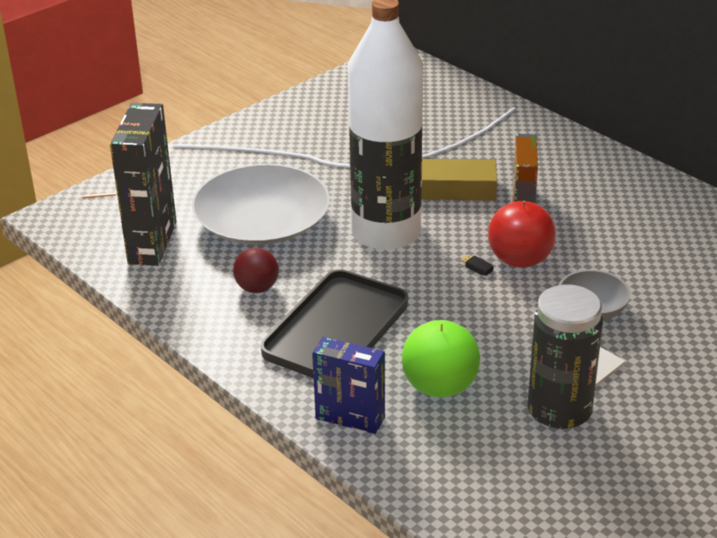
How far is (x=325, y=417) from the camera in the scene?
141.3 centimetres

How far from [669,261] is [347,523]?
1.091 m

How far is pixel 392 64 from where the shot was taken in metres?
1.525

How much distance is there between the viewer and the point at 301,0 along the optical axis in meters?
4.342

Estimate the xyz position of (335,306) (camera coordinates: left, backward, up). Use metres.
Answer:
(0.027, -1.571, -0.044)

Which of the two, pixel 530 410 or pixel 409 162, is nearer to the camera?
pixel 530 410

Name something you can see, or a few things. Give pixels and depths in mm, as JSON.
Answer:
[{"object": "plug", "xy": [477, 265], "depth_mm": 1620}, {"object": "box", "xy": [349, 384], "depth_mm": 1372}]

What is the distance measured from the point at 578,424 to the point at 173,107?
2598 mm

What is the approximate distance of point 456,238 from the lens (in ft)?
5.520

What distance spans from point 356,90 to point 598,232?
0.369m

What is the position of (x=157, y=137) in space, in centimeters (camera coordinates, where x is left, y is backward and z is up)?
(24.0, -160.5, 15.7)

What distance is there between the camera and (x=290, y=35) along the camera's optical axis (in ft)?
13.629

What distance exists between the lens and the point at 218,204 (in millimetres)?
1732

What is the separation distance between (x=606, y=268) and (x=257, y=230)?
1.430 feet

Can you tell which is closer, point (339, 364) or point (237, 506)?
point (339, 364)

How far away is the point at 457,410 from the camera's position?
1.428 meters

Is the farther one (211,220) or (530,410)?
(211,220)

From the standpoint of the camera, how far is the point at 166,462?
266.5 cm
